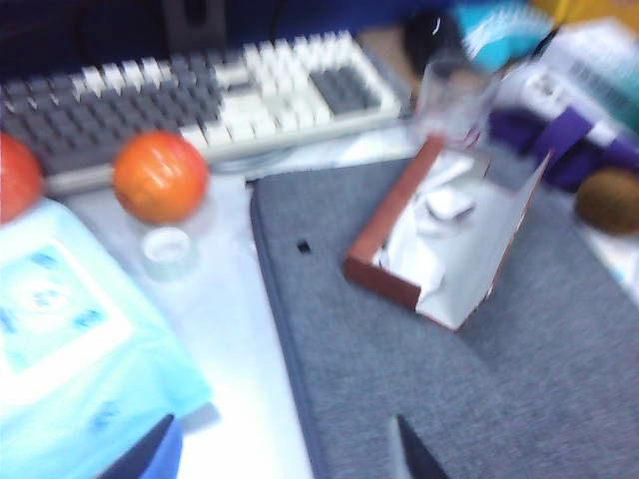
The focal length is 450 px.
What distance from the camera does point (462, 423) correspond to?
0.29 metres

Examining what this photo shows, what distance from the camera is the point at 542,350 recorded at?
0.32 meters

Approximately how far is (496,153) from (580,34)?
173 mm

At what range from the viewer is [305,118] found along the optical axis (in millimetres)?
477

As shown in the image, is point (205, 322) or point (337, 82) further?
point (337, 82)

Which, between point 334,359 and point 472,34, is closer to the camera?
point 334,359

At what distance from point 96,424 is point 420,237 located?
0.862 ft

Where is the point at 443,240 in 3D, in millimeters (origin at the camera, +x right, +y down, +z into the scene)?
(96, 0, 377)

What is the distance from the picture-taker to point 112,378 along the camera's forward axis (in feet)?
0.89

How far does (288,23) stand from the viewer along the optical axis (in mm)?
579

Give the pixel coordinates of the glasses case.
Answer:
(440,240)

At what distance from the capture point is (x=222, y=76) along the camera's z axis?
49.1 cm

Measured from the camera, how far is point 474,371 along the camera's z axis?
0.31 meters

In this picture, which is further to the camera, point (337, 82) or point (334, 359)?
point (337, 82)

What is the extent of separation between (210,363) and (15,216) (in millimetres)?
185

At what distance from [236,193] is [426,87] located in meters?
0.22

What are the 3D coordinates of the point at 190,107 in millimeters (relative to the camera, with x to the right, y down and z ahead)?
(-139, -134, 458)

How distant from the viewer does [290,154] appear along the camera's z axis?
1.588ft
